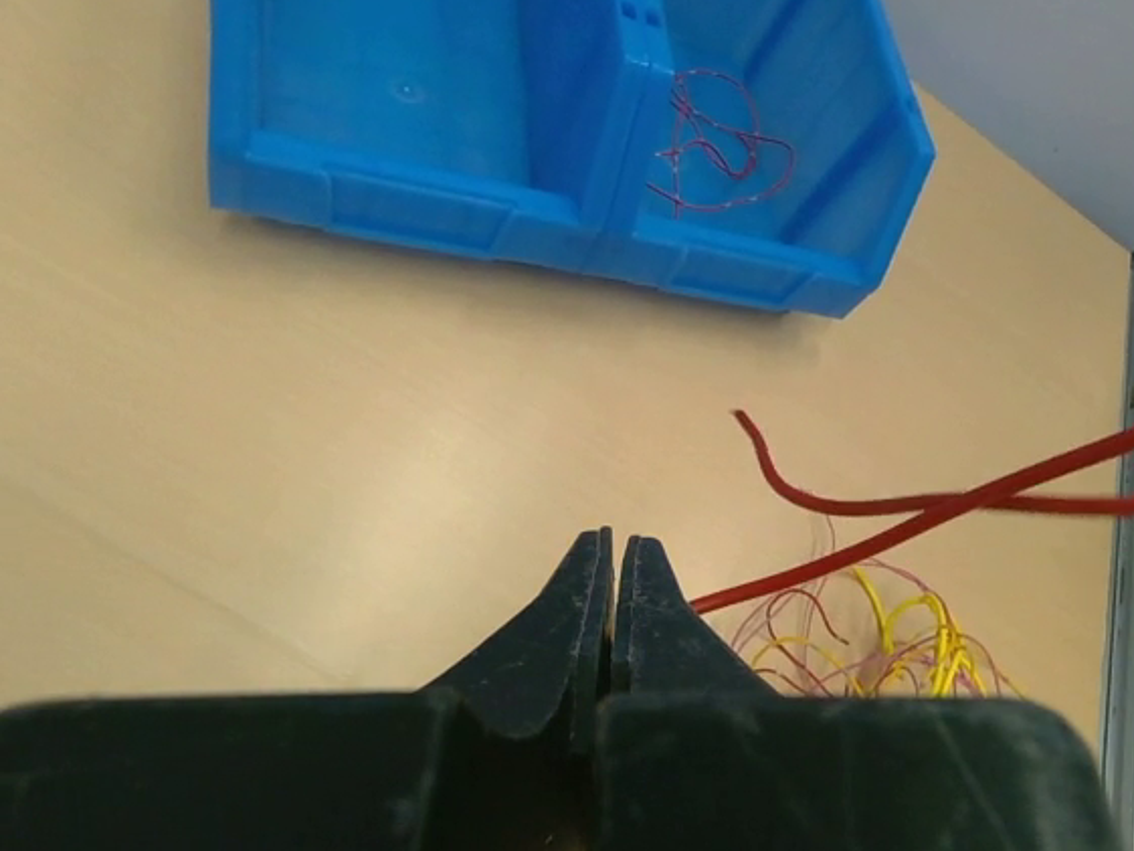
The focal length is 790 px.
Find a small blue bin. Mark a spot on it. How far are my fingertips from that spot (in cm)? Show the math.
Where the fingertips would meet: at (621, 548), depth ≈ 14.9 cm
Small blue bin: at (478, 112), depth ≈ 40.8 cm
Ahead = object depth − fingertip depth = 40.8 − 14.9 = 25.9 cm
Right of the fingertips ≈ -8.5 cm
Down from the fingertips ≈ -19.8 cm
Straight-line distance = √(ahead² + right² + down²) = √(25.9² + (-8.5)² + (-19.8)²) = 33.7 cm
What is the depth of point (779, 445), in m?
0.41
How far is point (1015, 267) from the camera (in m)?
0.58
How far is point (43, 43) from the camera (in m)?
0.33
